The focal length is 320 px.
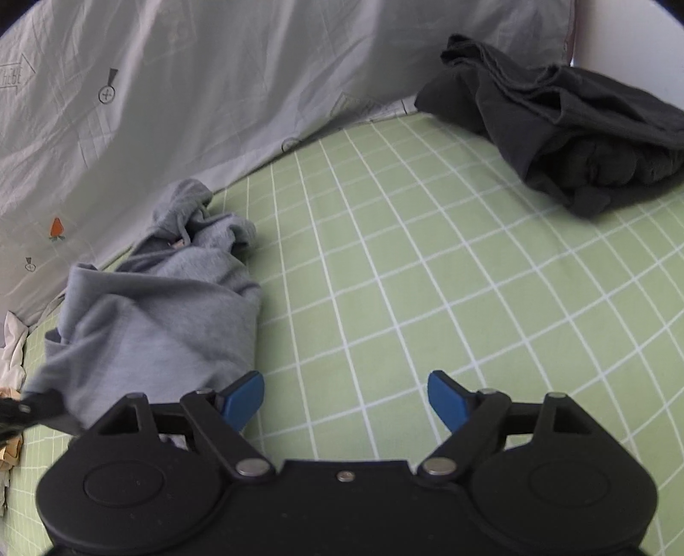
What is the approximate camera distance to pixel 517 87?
0.636ft

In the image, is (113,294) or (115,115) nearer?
(113,294)

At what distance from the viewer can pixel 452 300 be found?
0.718 feet

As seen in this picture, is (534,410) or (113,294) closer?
(534,410)

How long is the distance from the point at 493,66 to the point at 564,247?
0.615 ft

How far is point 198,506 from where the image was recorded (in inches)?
1.63

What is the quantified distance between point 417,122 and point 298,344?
32.9 cm

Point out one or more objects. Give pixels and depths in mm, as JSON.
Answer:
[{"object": "folded black garment", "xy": [569, 133], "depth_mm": 167}]

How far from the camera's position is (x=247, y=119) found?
0.378m

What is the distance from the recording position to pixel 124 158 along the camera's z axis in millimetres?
353

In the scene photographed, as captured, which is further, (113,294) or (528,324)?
(528,324)

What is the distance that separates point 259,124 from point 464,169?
0.285 metres

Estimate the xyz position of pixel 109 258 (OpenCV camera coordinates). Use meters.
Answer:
(-0.435, -0.071, 0.453)

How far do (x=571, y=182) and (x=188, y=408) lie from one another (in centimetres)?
28.6

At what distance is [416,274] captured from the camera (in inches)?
9.48

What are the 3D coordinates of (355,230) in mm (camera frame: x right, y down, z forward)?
(5, -62, 289)

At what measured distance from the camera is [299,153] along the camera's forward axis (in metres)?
0.413

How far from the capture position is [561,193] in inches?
8.04
